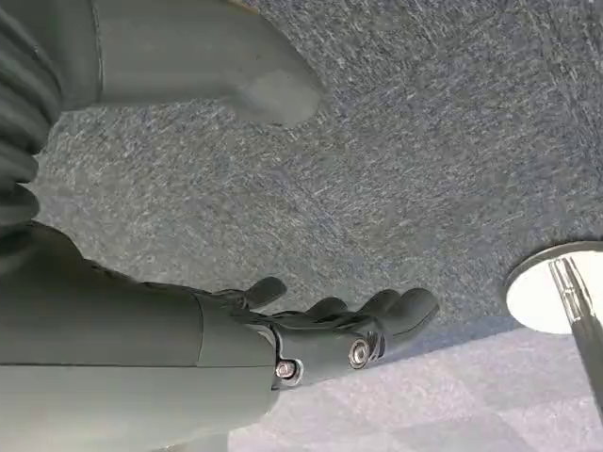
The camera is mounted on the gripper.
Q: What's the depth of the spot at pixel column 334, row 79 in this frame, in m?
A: About 0.634 meters
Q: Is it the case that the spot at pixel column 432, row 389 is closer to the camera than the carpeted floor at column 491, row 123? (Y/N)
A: N
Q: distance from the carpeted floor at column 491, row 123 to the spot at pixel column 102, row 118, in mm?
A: About 674 millimeters
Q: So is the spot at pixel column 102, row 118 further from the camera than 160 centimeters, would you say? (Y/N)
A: N
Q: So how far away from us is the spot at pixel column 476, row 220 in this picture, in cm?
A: About 75.2 centimeters
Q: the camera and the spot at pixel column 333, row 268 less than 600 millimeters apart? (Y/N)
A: N
